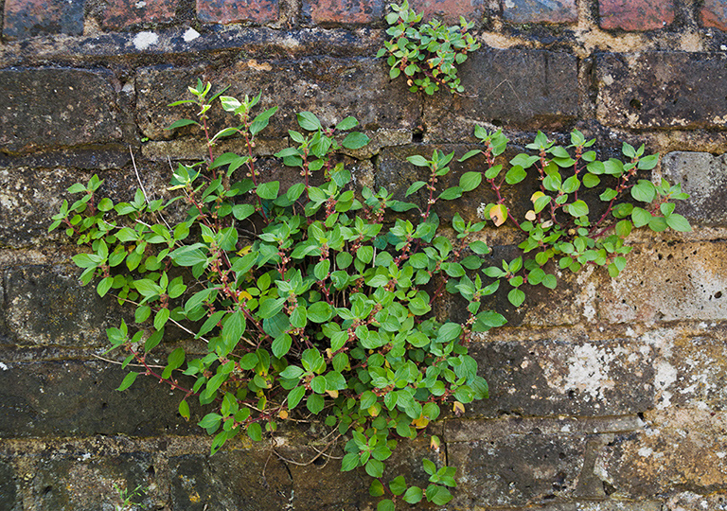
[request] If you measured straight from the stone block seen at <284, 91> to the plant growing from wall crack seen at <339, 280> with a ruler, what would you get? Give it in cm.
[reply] My estimate is 16.4 cm.
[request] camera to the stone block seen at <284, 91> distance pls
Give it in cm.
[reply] That's 48.0 cm.
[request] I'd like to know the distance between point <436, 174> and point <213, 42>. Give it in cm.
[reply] It comes to 21.0 cm.
